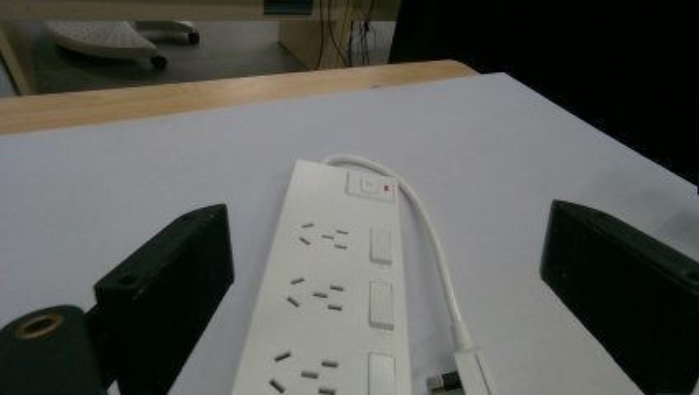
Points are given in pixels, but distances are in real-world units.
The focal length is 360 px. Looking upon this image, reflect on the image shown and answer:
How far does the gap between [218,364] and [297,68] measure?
184.0 cm

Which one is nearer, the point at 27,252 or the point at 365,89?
the point at 27,252

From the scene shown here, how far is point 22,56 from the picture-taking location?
1202mm

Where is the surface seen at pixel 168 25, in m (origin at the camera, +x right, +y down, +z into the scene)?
(-0.899, -0.863, 1.779)

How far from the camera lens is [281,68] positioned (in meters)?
1.816

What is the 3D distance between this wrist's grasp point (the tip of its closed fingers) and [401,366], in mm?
105

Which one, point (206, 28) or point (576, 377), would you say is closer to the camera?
point (576, 377)

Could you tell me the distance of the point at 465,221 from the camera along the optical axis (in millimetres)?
309

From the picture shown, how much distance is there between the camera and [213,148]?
0.314 meters

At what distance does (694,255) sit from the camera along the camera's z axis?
34.0cm

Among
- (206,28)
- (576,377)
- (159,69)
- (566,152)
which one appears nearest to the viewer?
(576,377)

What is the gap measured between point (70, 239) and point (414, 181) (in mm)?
266

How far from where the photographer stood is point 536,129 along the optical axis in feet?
1.573

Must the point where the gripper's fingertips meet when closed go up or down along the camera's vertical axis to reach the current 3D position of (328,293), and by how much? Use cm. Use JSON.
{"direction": "down", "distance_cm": 4.8}

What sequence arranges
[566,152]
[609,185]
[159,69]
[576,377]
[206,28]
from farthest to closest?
[206,28]
[159,69]
[566,152]
[609,185]
[576,377]

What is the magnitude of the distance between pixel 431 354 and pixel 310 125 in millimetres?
248

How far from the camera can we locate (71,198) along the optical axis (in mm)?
244

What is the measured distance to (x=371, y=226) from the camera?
24.8cm

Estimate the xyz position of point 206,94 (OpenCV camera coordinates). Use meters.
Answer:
(-0.160, -0.116, 0.404)

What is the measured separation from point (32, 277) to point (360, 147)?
0.267 metres

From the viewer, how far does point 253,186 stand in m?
0.288

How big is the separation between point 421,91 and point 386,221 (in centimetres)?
29.9

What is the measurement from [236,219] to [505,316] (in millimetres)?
201

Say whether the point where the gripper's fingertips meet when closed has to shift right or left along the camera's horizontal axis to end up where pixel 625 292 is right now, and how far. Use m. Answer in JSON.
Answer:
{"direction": "right", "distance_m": 0.045}

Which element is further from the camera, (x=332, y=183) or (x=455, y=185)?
(x=455, y=185)

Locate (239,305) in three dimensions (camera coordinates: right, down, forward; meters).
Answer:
(-0.064, 0.065, 0.212)

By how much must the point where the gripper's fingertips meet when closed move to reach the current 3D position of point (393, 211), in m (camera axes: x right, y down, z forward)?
(0.023, 0.004, 0.151)
